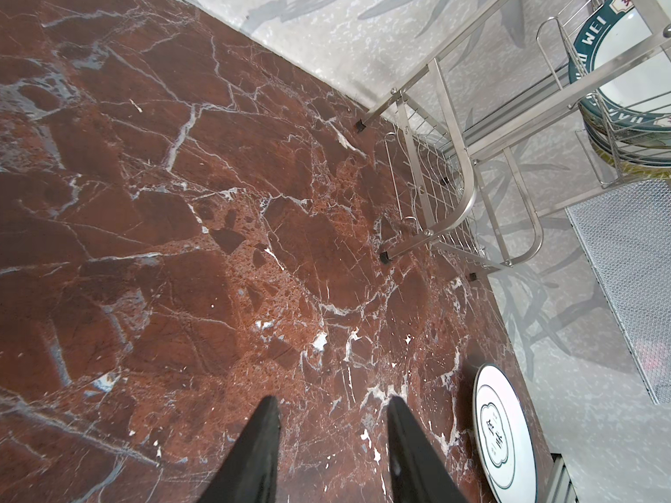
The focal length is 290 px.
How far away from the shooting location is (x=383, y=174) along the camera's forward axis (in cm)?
51.5

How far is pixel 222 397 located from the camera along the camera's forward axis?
0.731ft

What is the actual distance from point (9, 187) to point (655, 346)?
834 mm

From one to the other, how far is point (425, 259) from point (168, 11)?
0.468 m

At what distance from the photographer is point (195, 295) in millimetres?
233

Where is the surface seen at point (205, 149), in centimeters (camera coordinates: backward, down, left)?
(-28.2, -9.2, 12.5)

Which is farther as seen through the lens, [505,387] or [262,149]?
[505,387]

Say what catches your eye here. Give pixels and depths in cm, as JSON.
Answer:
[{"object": "worktop", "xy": [147, 257], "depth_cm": 21.8}]

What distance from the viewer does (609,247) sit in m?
0.598

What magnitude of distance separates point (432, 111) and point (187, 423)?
709mm

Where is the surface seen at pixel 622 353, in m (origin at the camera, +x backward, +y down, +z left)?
(-0.590, 0.192, -0.580)

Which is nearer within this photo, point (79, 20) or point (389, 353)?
point (79, 20)

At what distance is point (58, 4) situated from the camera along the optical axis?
232 millimetres

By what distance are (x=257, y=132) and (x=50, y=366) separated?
0.865 feet

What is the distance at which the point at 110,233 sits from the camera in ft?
0.678

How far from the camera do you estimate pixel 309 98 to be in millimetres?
433

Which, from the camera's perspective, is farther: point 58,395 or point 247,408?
point 247,408

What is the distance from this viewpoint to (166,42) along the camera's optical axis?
290mm
